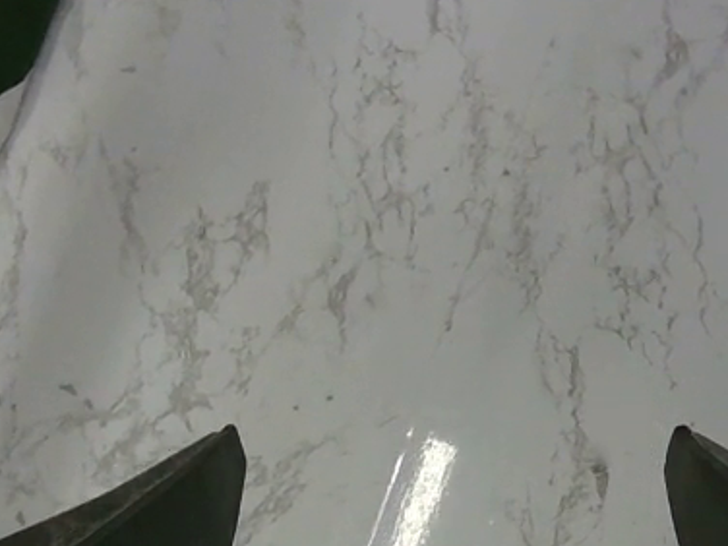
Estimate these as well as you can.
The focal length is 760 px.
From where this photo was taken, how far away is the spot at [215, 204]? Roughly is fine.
20 in
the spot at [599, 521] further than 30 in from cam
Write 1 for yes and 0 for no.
0
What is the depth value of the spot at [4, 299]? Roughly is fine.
23 in
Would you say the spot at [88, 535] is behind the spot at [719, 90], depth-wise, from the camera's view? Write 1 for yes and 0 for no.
0
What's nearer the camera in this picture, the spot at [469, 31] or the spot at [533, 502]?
the spot at [533, 502]
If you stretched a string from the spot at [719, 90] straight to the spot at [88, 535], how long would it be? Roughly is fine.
16 in
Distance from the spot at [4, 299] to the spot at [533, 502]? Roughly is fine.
16 in
